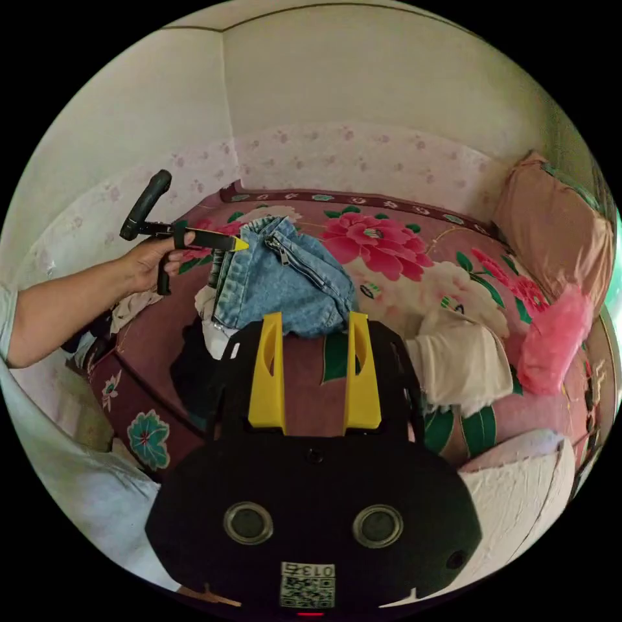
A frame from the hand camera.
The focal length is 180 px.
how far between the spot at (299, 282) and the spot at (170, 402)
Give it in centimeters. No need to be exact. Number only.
44
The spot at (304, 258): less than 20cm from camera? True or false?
False
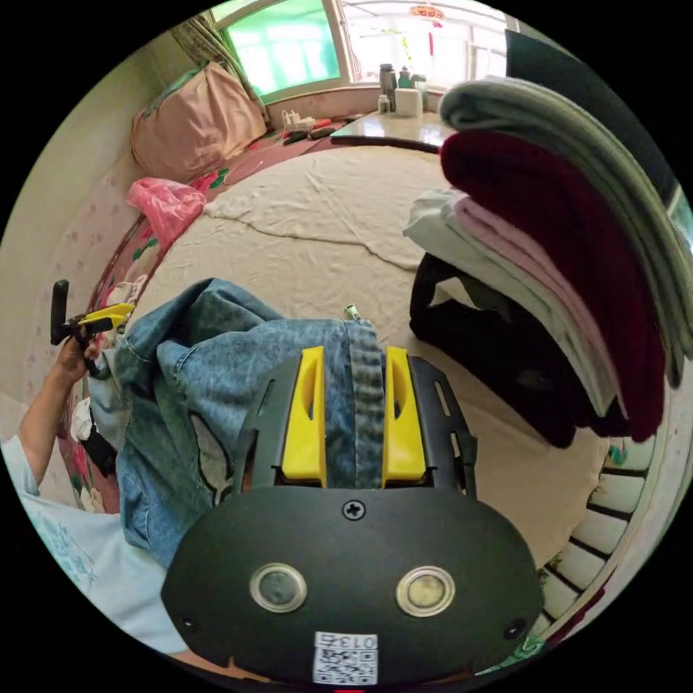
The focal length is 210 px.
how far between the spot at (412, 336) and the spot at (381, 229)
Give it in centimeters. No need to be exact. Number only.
25
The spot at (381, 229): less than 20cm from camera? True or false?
False
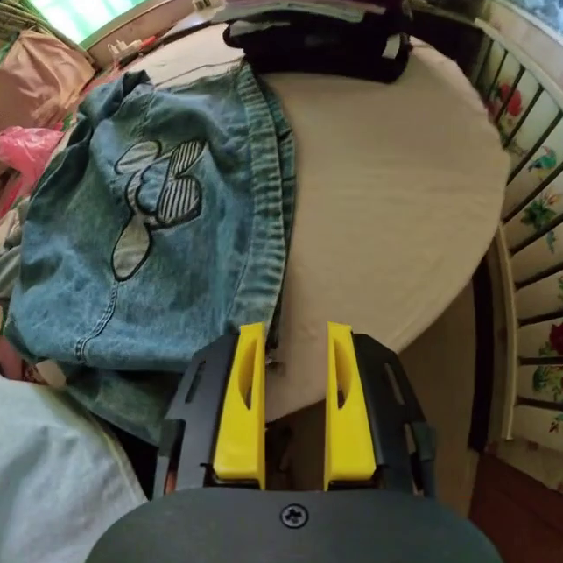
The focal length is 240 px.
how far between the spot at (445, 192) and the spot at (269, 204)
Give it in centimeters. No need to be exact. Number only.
26
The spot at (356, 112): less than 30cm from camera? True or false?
False
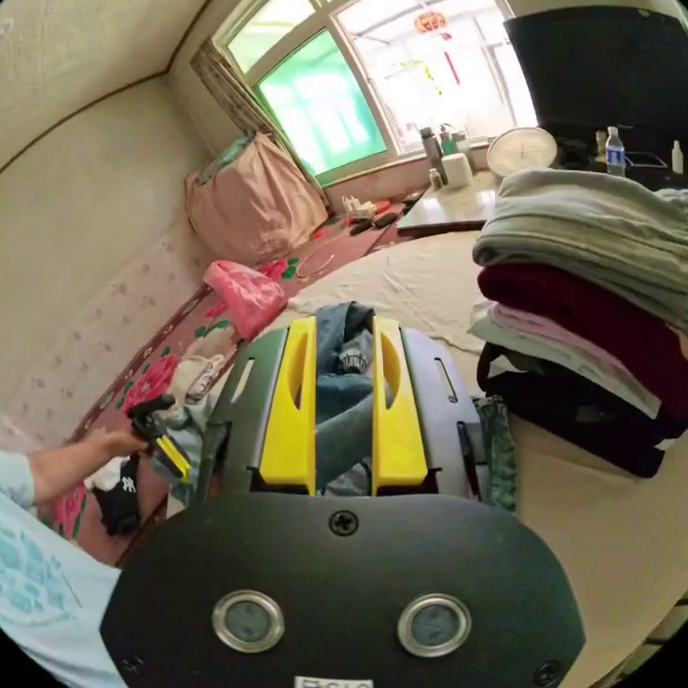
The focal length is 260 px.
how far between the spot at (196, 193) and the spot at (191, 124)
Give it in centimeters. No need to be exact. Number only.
98
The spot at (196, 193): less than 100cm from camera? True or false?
False
